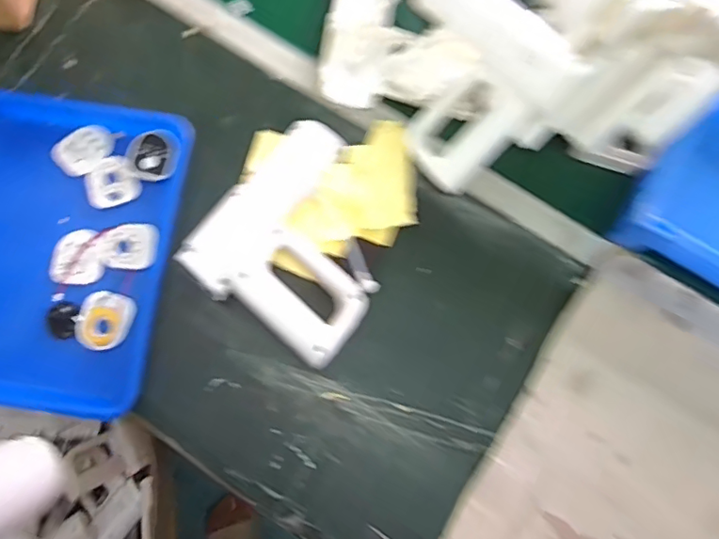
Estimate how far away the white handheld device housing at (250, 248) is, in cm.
58.0
